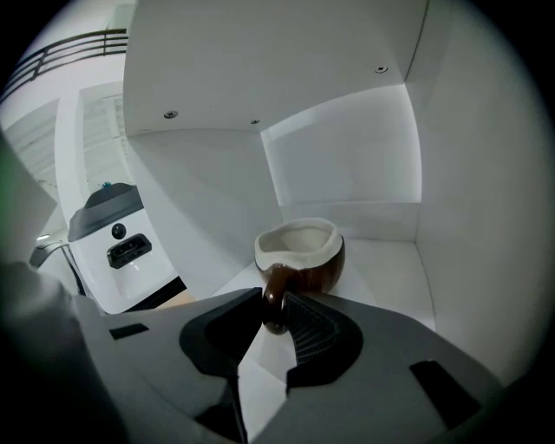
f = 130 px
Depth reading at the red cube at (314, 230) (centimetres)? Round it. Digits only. Red cube not visible
Locate the white shelf and estimate the distance from the camera (centimetres). (382, 260), 15 cm
